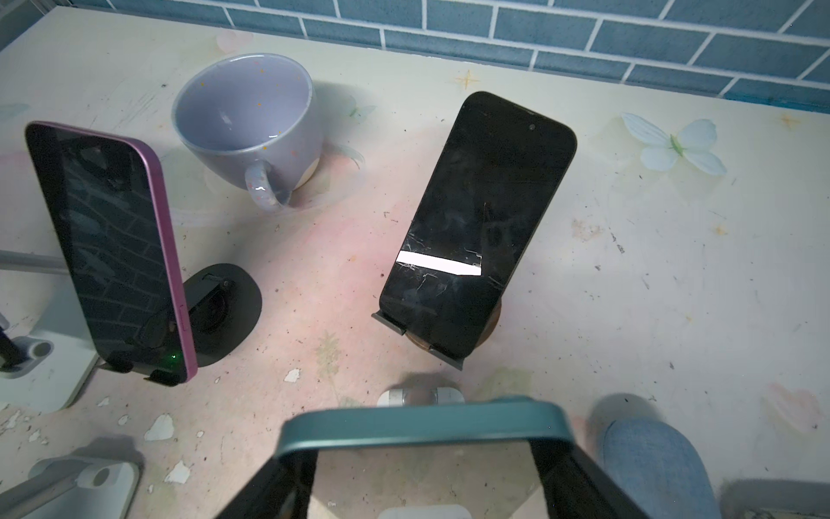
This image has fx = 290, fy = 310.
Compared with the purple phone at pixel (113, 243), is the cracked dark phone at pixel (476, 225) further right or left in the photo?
right
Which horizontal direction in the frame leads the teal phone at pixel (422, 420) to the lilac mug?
left
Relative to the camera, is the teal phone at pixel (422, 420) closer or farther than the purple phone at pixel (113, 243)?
closer
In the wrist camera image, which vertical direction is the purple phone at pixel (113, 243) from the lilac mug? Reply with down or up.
down
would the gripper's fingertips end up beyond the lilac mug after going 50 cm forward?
Yes.
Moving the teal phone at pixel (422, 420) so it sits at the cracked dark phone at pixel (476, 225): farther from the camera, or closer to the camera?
farther
